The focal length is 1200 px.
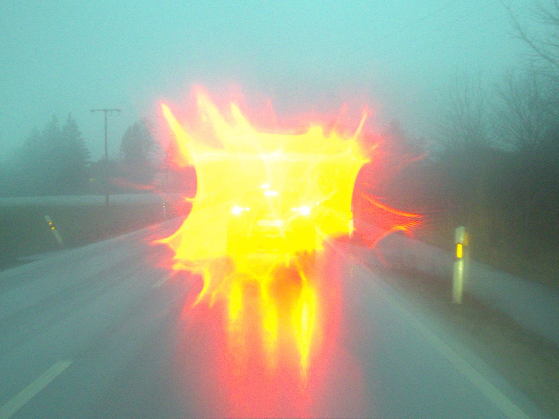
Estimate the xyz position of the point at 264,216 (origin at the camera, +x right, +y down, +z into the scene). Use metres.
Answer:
(-0.27, 0.13, 22.45)

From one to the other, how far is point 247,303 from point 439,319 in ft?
26.2

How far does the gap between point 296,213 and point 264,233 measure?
70 centimetres

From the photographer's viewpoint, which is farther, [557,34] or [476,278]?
[557,34]

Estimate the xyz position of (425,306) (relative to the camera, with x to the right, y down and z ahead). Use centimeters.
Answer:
(199, 132, 1636)

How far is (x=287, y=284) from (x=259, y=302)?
650 mm

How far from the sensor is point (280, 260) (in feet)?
74.0

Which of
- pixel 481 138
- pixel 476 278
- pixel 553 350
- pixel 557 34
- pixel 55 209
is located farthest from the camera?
pixel 481 138

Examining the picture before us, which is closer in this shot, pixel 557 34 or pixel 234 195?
pixel 234 195

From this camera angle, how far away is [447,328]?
13976 mm

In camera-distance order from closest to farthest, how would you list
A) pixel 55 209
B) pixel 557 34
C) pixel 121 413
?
pixel 121 413, pixel 557 34, pixel 55 209

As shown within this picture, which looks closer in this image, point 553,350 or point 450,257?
point 553,350

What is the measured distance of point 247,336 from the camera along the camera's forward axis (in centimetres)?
2245

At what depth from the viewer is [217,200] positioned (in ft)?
73.7

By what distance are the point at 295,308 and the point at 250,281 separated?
0.99 metres

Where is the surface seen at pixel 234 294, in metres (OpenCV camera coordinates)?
(-0.85, 1.59, 22.49)

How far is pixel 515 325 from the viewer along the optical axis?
14.8m

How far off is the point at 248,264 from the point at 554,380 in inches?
491

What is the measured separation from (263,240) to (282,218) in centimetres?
53

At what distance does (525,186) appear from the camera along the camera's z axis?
1505 inches

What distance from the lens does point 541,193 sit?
3779 cm

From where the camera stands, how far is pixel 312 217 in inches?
887

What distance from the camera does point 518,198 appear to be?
38.4 meters
